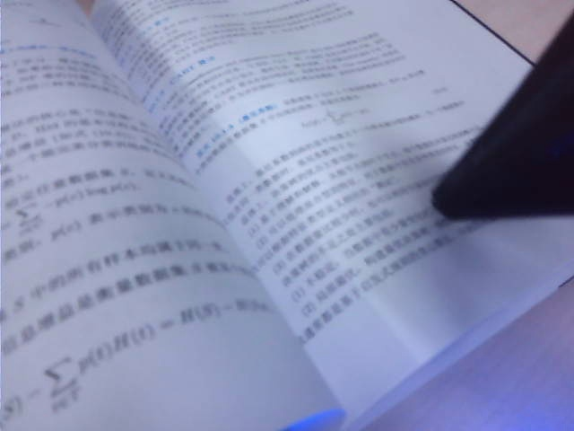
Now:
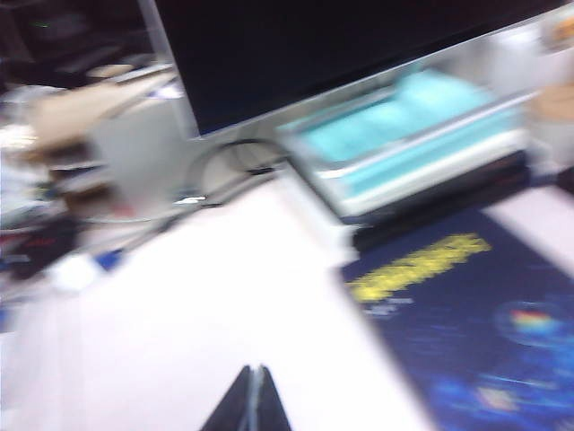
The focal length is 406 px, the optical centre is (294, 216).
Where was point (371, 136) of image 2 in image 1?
out of view
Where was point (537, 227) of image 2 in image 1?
out of view
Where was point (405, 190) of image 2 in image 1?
out of view
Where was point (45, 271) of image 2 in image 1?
out of view
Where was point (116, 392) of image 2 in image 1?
out of view
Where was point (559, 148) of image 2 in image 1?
out of view
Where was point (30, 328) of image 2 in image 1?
out of view
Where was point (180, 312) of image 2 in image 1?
out of view
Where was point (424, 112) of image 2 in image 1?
out of view
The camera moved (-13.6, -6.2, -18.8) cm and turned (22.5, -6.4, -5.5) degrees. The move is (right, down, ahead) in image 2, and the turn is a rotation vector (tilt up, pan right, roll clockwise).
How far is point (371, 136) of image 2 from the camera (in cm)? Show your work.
Match in image 1: out of view, so can't triangulate
Estimated depth ≈ 52.0 cm
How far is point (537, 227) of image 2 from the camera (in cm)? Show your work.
Match in image 1: out of view, so can't triangulate
Estimated depth ≈ 48.7 cm
